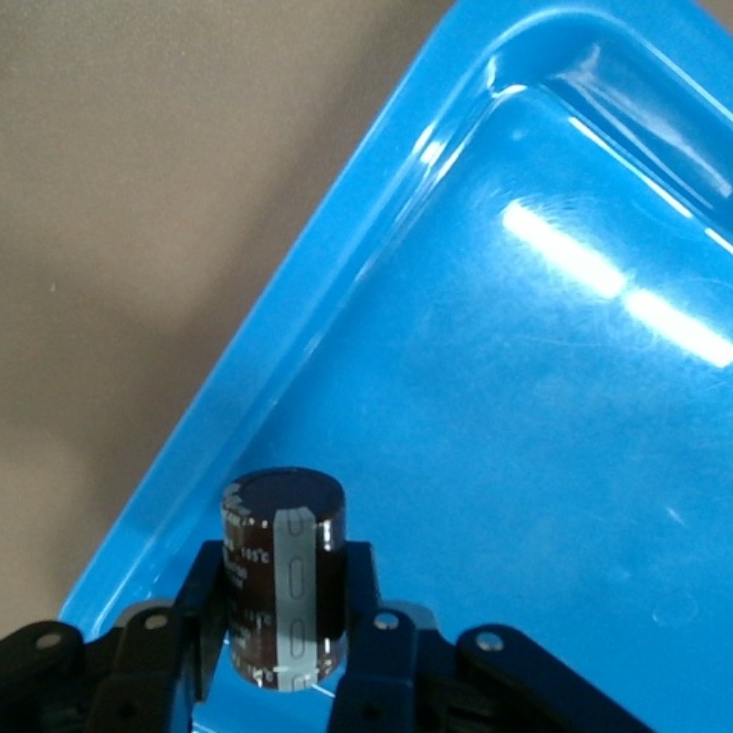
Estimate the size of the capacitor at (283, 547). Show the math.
True size ≈ 5.2 cm
Edges: (283, 469), (283, 691)
Size in the image = 691 − 469 = 222 px
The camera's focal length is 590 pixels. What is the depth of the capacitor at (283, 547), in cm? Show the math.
Distance = focal length × true size / size in the image = 590 × 5.2 / 222 = 13.8 cm
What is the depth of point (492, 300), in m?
0.180
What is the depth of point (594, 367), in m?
0.188
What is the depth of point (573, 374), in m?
0.188
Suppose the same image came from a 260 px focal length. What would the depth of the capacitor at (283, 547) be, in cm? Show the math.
Distance = focal length × true size / size in the image = 260 × 5.2 / 222 = 6.1 cm
